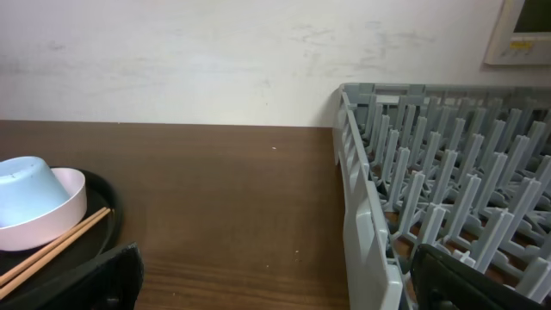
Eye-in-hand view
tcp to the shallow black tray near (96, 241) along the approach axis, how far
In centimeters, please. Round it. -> ~19 cm
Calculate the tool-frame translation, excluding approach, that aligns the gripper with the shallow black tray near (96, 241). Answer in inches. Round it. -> 8 in left, 6 in down
